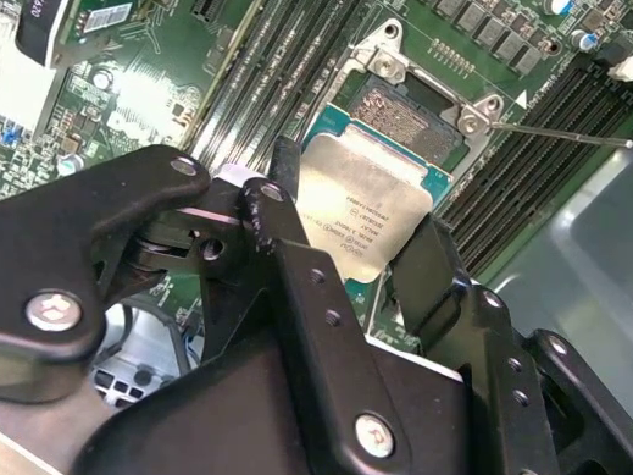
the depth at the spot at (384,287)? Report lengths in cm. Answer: Looks like 25.9 centimetres.
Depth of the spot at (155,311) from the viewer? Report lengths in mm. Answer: I'd say 259 millimetres.
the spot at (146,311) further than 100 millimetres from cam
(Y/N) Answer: Y
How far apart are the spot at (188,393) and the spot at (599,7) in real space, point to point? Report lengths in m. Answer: That's roughly 0.219 metres.
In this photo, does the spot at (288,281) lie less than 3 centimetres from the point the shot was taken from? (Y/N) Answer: N
